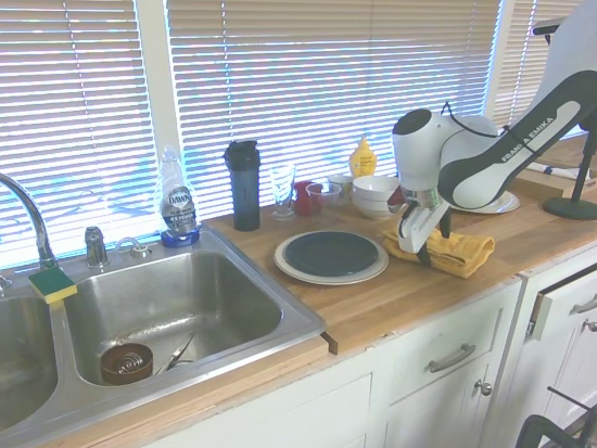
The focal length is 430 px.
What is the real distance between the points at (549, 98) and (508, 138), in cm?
6.9
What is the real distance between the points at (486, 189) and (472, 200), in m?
0.027
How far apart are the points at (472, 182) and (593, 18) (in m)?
0.246
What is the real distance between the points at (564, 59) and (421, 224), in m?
0.361
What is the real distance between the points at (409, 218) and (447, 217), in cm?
16.1
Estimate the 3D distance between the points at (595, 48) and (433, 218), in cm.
39.3
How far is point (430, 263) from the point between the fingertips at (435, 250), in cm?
4.8
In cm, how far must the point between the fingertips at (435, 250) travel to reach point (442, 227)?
5.3
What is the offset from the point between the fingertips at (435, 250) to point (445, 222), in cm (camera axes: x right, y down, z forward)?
1.1, -6.0, -2.6
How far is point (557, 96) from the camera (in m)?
0.573
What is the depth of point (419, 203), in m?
0.830
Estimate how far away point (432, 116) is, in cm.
73.4
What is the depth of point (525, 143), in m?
0.617
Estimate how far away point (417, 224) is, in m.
0.833
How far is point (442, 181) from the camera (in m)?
0.703
